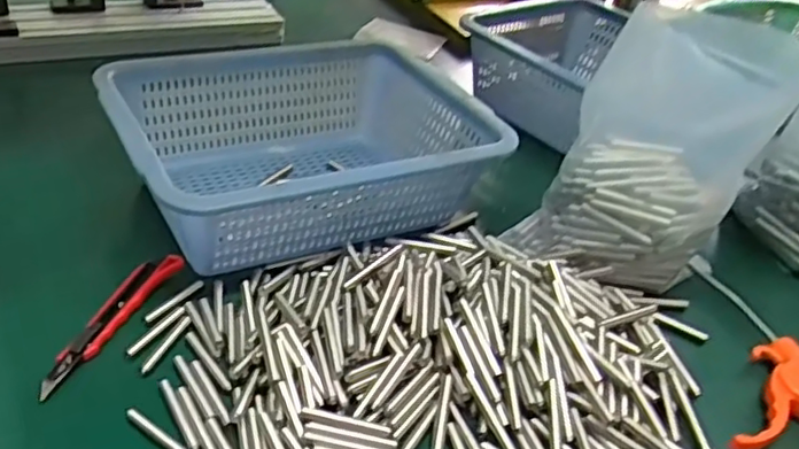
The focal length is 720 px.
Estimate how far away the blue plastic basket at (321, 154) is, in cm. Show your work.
Edge pixels: (157, 208), (514, 130)
True size parallel to the image plane: about 31.9 cm
Size in the image = sqrt((514 - 157)^2 + (208 - 130)^2) = 365 px
Depth = focal length * true size / size in the image = 720 * 31.9 / 365 = 62.9 cm
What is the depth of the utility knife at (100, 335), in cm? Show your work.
Edge pixels: (178, 254), (39, 393)
True size parallel to the image plane: about 13.7 cm
Size in the image = sqrt((178 - 39)^2 + (393 - 254)^2) = 197 px
Depth = focal length * true size / size in the image = 720 * 13.7 / 197 = 50.1 cm
